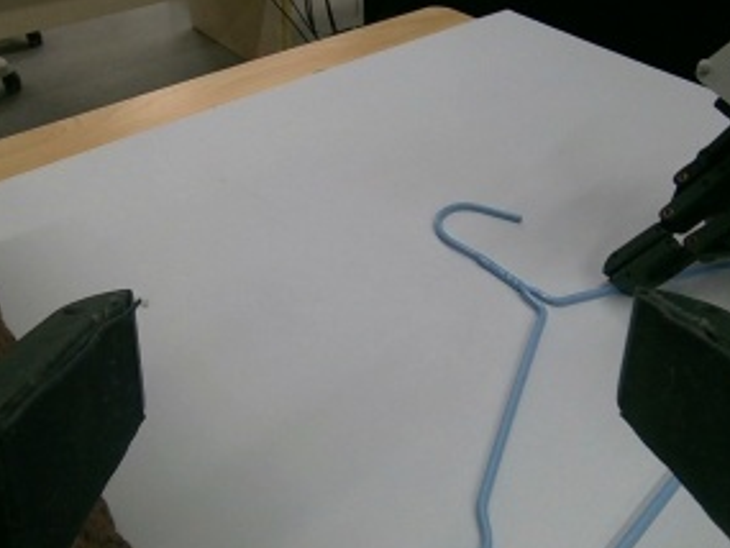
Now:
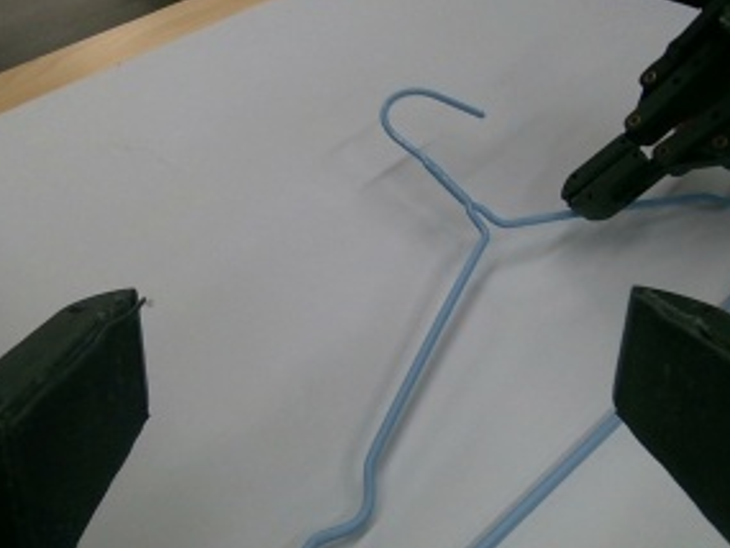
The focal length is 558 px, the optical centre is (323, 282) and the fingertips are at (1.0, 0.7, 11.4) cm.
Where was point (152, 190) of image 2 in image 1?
[248, 221]
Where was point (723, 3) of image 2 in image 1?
out of view
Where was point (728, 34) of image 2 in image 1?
out of view
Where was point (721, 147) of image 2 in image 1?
out of view
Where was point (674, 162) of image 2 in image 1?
[702, 251]
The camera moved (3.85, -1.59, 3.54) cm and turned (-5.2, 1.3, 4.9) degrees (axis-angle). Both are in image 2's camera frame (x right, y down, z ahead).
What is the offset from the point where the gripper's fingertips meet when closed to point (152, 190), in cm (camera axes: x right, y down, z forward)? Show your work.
Same point in image 1: (248, 221)
Lens distortion: small
With the camera's turn undone = (248, 221) rotated by (5.2, -1.3, -4.9) degrees = (227, 176)
Disparity in x = 227 − 152 = 75 px
Pixels from centre = 227 − 323 = -96 px
Depth = (focal length × move right − pixels from centre × move ahead) / disparity = (558 × 3.85 − (-96) × 3.54) / 75 = (2148.3 − (-339.84)) / 75 = 2488.14 / 75 = 33.2 cm
Right of the camera = (x − centre x) × depth / focal length = (152 − 323) × 33.2 / 558 = -10.2 cm
Down from the camera = (y − centre y) × depth / focal length = (190 − 282) × 33.2 / 558 = -5.5 cm
Offset = (right, down, depth) − fingertips = (-10.2, -5.5, 33.2) − (1.0, 0.7, 11.4) = (-11.2, -6.2, 21.8) cm
Would the fingertips close on that exact spot? no
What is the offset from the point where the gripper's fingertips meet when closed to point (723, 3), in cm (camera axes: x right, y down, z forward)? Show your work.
Same point in image 1: out of view, so can't triangulate
Estimated depth ≈ 24.3 cm
Right of the camera ≈ 17.6 cm
Down from the camera ≈ -12.3 cm
Offset = (right, down, depth) − fingertips = (17.6, -12.3, 24.3) − (1.0, 0.7, 11.4) = (16.6, -13.0, 12.9) cm
Would the fingertips close on that exact spot? no
